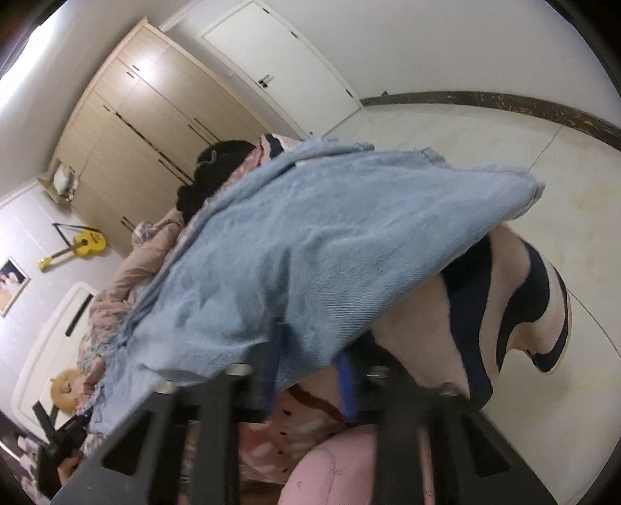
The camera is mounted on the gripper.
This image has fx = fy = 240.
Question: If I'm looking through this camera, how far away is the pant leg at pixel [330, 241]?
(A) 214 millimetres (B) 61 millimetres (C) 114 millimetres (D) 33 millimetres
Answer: (C)

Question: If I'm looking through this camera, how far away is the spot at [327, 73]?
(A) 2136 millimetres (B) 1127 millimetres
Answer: (A)

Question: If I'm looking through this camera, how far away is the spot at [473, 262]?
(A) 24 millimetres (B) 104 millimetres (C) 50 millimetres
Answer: (B)

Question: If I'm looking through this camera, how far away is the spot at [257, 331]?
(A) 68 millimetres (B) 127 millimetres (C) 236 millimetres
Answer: (B)

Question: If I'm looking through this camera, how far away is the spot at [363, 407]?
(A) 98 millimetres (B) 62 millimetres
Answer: (B)

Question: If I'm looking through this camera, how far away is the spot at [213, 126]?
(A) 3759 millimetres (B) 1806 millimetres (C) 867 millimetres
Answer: (B)

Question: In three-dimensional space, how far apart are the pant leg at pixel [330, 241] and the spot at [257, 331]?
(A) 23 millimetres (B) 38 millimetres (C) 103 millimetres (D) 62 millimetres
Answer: (D)

